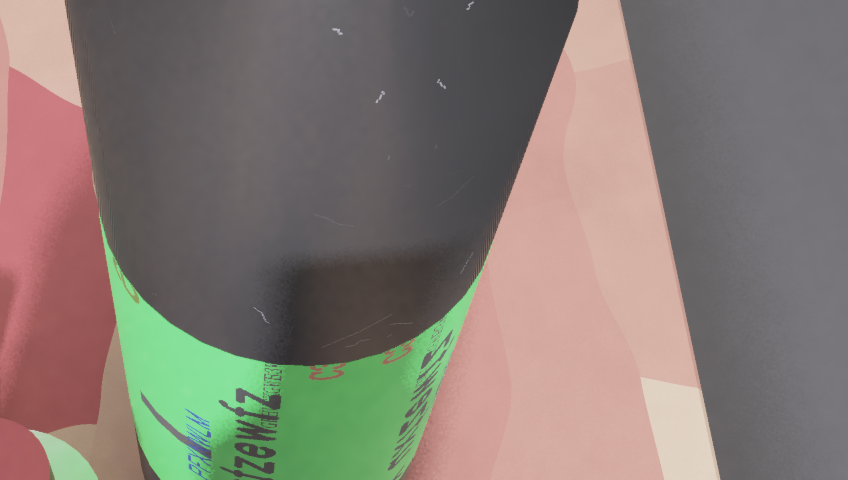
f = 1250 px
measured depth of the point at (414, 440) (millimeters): 343
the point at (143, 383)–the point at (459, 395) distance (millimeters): 148
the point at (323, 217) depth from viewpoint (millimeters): 205
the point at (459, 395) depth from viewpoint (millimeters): 426
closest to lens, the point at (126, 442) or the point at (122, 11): point at (122, 11)
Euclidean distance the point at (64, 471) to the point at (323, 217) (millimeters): 140
